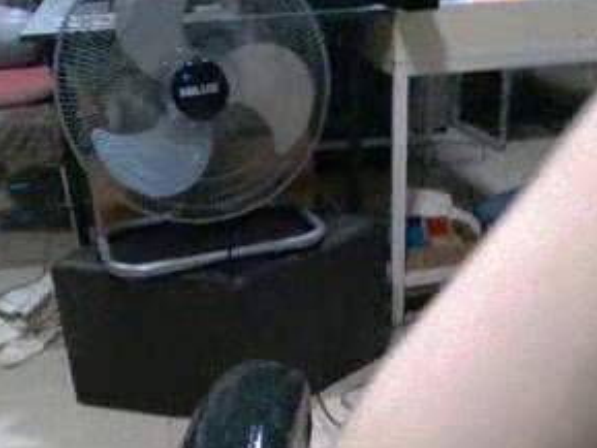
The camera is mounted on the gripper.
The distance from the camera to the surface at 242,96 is 1.28 meters.
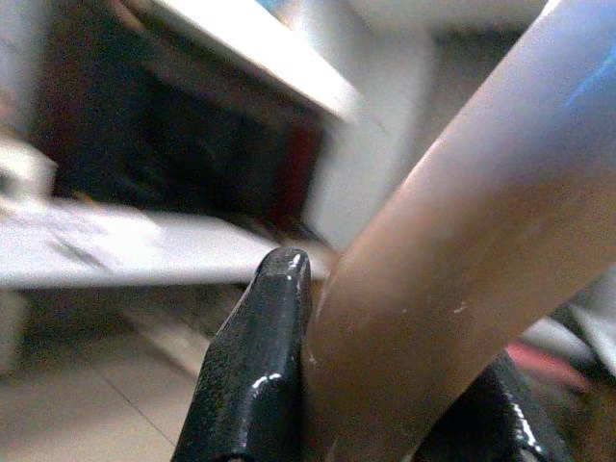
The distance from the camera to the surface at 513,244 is 0.07 meters.
